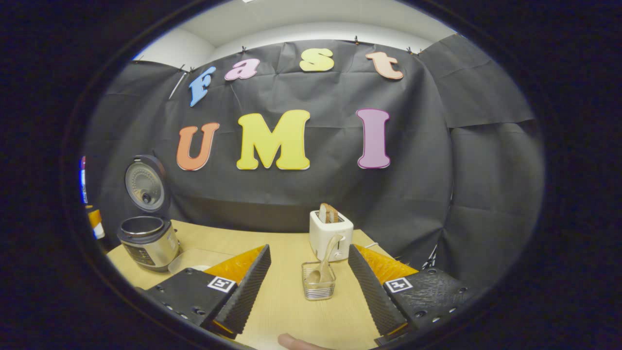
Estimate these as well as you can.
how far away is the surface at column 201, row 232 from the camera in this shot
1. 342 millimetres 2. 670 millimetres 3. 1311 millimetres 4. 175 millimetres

2

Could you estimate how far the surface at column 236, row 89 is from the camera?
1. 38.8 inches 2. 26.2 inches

2

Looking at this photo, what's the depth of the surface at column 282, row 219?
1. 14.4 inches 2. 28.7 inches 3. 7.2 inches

2

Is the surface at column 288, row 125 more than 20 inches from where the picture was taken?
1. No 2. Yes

2

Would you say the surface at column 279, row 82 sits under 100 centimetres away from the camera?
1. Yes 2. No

1

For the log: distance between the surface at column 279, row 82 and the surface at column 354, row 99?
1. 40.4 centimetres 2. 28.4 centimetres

1

